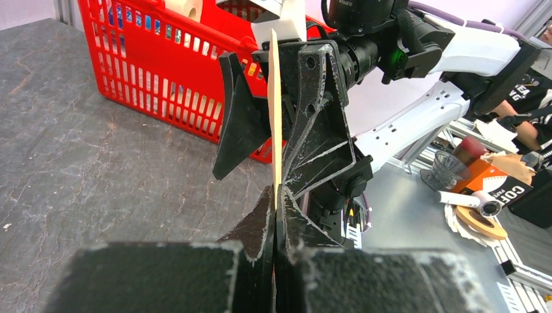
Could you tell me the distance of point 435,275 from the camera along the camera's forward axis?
0.102 ft

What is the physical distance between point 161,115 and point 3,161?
24.4 cm

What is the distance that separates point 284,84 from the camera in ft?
0.838

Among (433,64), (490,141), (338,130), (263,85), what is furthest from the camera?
(490,141)

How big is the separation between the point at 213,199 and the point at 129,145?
0.183m

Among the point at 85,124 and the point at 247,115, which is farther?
the point at 85,124

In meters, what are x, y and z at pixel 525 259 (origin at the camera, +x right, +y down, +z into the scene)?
(0.632, 0.263, 0.718)

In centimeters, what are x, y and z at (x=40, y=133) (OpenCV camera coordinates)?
(-39.3, -3.9, 45.6)

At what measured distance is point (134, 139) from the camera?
1.710 ft

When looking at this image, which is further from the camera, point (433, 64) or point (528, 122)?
point (528, 122)

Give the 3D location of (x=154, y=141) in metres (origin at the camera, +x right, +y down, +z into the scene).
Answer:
(-0.241, -0.030, 0.536)

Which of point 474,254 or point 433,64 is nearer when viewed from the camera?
point 433,64

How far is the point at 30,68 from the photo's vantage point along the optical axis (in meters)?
0.550

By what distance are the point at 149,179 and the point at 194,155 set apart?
102mm

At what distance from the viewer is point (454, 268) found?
0.104 ft

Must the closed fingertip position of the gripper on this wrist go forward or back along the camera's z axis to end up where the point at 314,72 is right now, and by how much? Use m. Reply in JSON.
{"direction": "forward", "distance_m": 0.044}

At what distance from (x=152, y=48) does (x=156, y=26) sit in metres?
0.036

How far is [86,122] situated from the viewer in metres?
0.507

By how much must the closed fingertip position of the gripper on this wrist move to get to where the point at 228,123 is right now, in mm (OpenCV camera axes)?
(-49, -51, 125)

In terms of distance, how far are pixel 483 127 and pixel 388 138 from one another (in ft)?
3.451

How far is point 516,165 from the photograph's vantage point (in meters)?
0.707

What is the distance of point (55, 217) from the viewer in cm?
37.4

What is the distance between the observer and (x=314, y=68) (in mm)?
192

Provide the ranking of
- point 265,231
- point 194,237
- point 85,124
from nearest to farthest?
point 265,231 < point 194,237 < point 85,124

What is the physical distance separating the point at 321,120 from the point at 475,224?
681 millimetres

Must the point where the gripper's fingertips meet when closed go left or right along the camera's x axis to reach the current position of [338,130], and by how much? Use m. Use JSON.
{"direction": "right", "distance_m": 0.048}

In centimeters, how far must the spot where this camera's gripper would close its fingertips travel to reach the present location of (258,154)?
44.9
